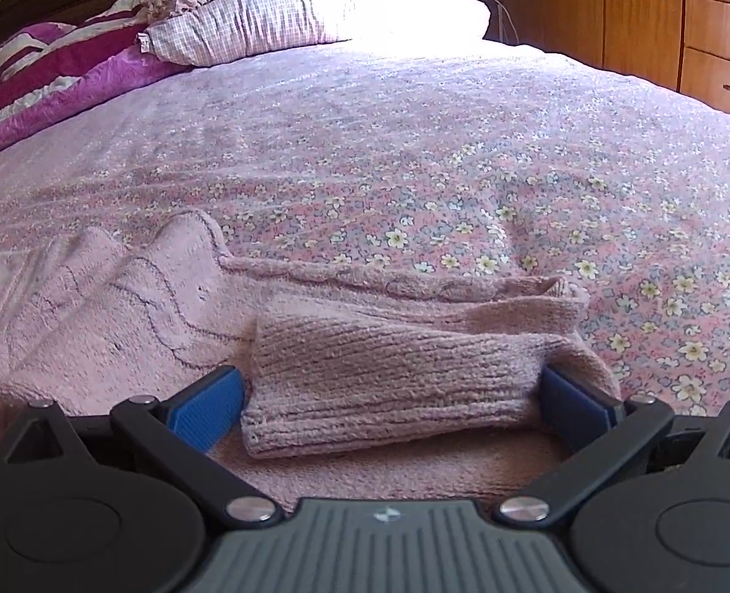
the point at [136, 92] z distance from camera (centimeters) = 90.3
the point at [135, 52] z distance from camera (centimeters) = 90.5
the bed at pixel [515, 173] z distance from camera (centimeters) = 28.6
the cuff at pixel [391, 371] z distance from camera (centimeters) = 14.1
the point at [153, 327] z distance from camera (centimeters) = 17.4
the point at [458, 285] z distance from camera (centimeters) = 20.4
